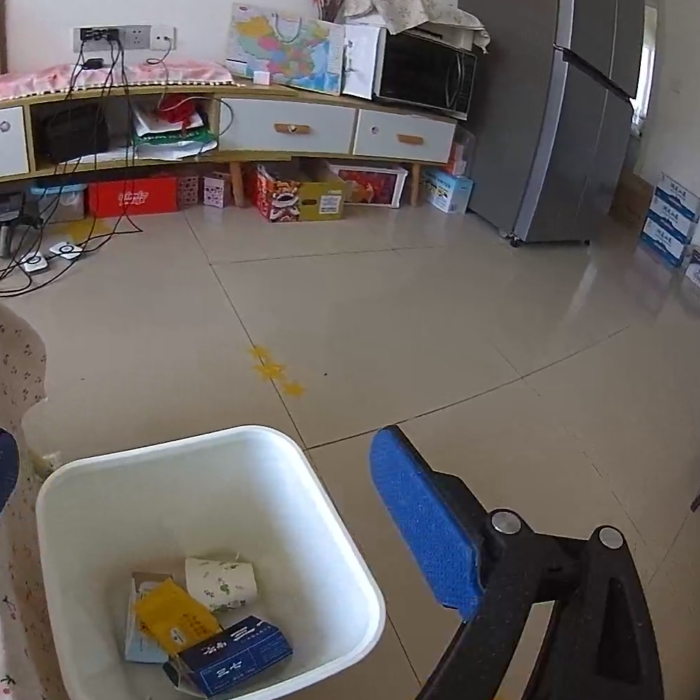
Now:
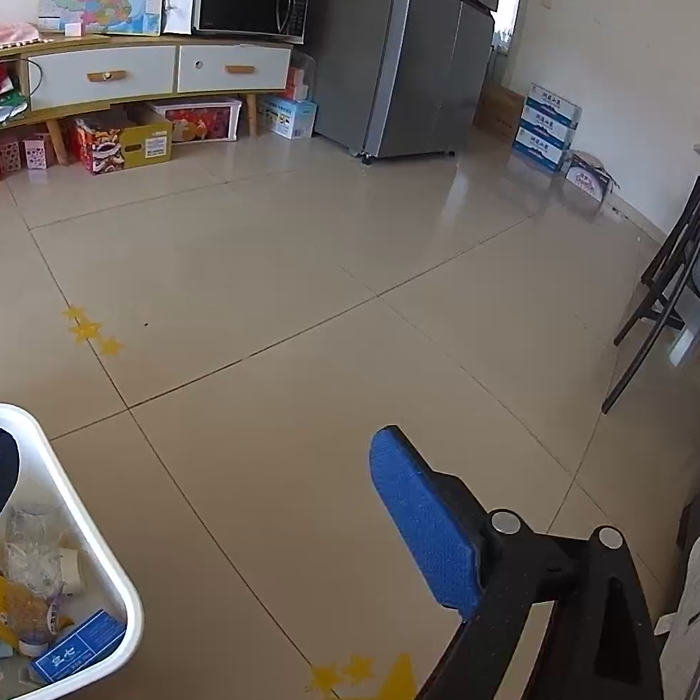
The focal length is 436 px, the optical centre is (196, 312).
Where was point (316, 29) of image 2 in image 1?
[478, 107]
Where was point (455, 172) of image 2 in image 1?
[587, 261]
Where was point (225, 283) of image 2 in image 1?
[394, 346]
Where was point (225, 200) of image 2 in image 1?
[392, 266]
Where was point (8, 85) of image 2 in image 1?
[198, 121]
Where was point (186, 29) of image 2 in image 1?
[367, 93]
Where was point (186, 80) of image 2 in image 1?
[362, 143]
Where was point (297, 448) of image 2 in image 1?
hidden
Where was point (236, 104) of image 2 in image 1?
[402, 173]
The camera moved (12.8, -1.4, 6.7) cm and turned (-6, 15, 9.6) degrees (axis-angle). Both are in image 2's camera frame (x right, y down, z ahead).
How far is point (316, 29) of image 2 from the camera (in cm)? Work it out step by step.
Match in image 1: (478, 107)
Lens distortion: too large to triangulate
Depth by eye ≈ 139.4 cm
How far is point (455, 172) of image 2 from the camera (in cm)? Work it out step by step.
Match in image 1: (587, 261)
Lens distortion: too large to triangulate
Depth by eye ≈ 162.0 cm
